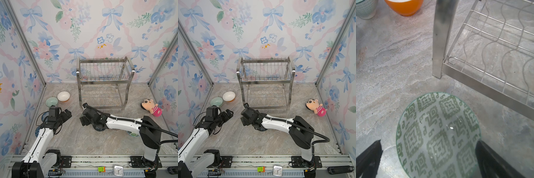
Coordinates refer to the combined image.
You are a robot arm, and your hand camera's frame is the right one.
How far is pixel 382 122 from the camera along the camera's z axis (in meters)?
0.183

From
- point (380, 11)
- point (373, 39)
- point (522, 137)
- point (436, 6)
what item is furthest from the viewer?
point (380, 11)

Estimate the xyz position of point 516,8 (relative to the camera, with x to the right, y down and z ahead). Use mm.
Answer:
(194, -209, 313)

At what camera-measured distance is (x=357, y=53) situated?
21.9 cm

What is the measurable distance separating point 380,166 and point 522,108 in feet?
0.614

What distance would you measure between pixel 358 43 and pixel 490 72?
13.13 inches

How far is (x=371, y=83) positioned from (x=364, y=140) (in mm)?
112

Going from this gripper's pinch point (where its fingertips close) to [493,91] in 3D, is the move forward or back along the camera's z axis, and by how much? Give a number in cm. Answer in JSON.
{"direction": "forward", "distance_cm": 6.8}

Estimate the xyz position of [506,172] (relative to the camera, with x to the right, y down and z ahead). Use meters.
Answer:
(0.037, 0.047, 0.067)

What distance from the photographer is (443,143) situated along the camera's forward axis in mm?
188

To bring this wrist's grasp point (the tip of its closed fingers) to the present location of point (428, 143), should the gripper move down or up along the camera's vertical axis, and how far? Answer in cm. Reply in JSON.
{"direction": "down", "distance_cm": 4.5}

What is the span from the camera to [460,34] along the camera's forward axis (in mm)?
267

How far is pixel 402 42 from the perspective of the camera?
243 mm

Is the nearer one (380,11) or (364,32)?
(364,32)

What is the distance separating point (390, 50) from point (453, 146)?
0.245m

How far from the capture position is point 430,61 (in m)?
0.235

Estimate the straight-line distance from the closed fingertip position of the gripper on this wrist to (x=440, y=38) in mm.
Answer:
115

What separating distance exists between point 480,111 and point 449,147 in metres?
0.088

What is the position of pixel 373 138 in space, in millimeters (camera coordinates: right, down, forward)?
(-137, 90, 172)

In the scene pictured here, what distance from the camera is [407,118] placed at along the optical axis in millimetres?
149

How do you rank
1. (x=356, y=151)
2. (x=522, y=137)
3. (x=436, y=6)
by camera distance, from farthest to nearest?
(x=522, y=137) > (x=356, y=151) > (x=436, y=6)

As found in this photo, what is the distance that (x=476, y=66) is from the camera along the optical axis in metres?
0.245

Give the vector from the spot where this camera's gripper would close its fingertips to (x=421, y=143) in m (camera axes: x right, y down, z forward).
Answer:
(-0.028, 0.043, 0.087)

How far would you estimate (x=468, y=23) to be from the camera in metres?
0.283

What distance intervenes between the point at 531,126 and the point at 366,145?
316mm

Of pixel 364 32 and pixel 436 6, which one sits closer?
pixel 436 6
